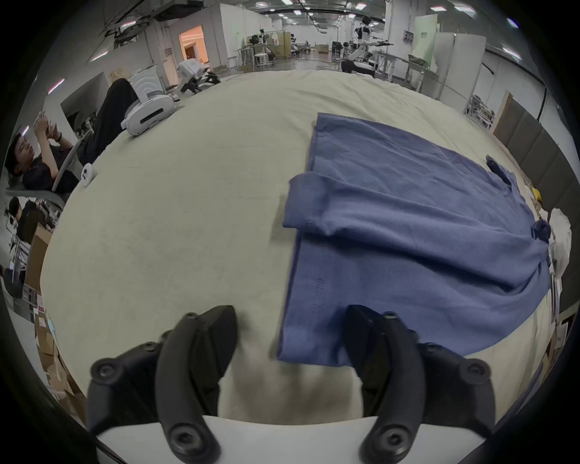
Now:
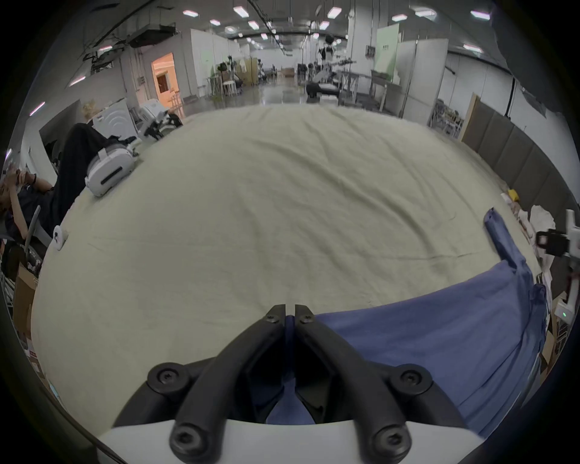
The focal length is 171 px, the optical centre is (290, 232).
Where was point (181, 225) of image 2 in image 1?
[231, 138]
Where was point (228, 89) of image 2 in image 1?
[260, 60]
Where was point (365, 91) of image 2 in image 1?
[401, 76]
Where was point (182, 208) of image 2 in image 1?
[231, 127]
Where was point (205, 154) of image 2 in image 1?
[253, 95]
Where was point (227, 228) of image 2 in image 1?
[291, 138]
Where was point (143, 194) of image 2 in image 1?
[181, 126]
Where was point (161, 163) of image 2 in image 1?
[202, 105]
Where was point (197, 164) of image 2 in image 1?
[245, 100]
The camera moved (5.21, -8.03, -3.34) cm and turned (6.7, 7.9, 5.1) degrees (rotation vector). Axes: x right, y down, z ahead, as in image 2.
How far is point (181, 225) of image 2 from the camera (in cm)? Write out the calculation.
Same point in image 1: (231, 138)
Lens distortion: too large to triangulate
Depth by eye ≈ 22.5 cm
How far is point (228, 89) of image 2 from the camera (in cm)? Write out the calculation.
Same point in image 1: (260, 60)
Lens distortion: too large to triangulate
Depth by eye ≈ 349.6 cm
